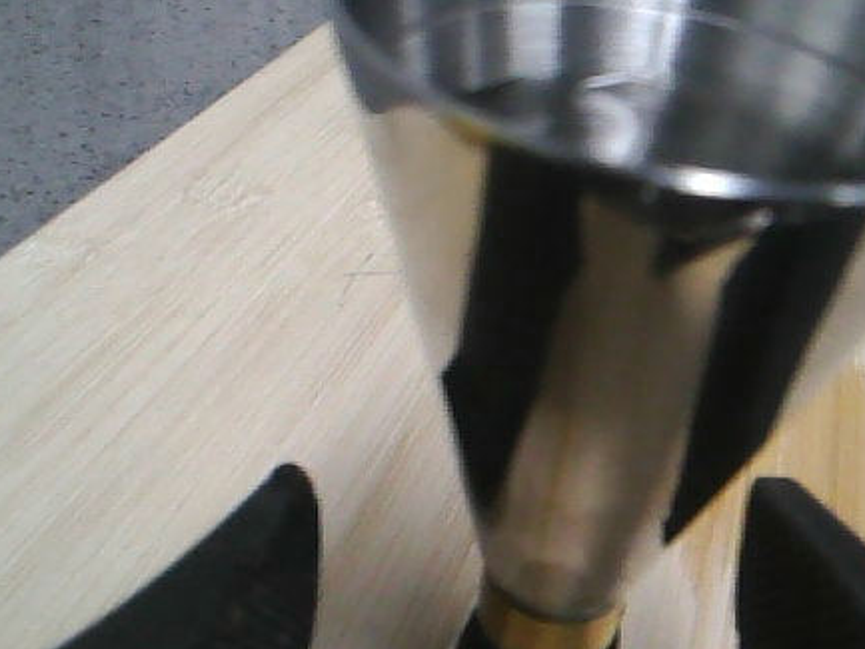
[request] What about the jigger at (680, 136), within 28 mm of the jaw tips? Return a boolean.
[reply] false
